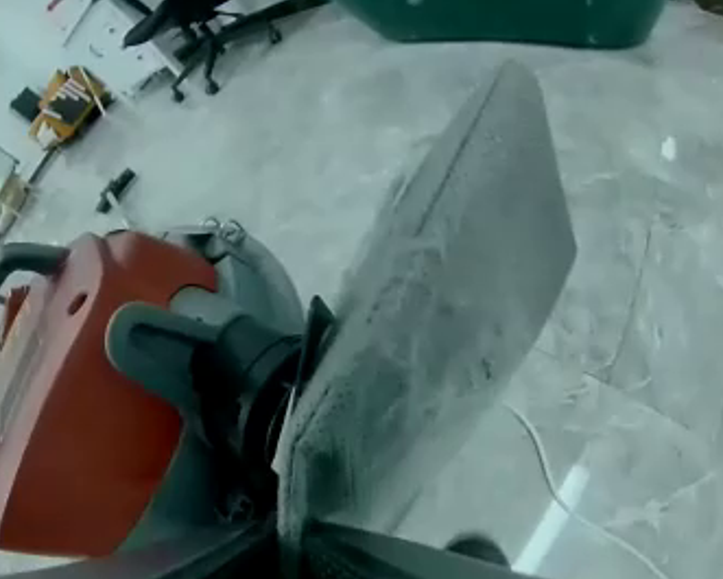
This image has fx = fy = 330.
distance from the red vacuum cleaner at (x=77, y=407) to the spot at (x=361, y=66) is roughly 46.4 in
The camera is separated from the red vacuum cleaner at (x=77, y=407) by 3.5 in.
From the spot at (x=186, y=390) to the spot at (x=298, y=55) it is 59.0 in.
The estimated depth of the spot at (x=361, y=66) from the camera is 39.3 in.
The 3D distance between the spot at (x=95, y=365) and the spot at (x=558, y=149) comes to 29.9 in.
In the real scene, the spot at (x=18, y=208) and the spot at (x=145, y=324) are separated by 218.7 in, point to point.
